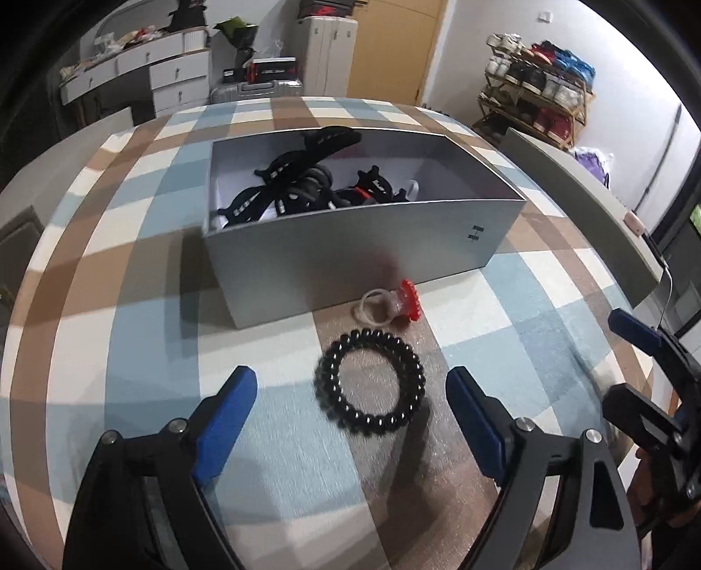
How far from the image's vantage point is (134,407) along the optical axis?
0.10m

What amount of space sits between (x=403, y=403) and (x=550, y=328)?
13.9 cm

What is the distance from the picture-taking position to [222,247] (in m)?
0.09

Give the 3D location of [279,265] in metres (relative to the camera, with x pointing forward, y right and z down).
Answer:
(0.110, -0.030, -0.014)

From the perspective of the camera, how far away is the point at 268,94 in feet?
3.26

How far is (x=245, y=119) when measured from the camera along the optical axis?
0.32m

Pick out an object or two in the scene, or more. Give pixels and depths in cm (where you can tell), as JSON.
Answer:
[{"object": "clear band", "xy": [387, 302]}, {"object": "open silver box", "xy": [350, 245], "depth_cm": 11.5}, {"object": "black beaded bracelet", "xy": [370, 382]}, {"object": "shoe rack", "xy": [539, 88]}]

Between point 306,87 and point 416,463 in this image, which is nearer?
point 416,463

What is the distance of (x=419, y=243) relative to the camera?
13.1 centimetres

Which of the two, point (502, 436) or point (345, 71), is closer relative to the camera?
point (502, 436)

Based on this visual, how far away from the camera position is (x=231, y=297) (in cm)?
11.2

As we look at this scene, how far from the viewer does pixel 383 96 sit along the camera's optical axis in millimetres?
1819

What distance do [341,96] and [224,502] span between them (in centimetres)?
180.5

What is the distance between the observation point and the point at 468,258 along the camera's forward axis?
16.8 centimetres

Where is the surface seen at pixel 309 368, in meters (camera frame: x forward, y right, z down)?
(0.126, -0.020, 0.033)

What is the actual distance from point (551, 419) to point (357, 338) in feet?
0.44

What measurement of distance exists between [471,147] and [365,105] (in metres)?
0.22
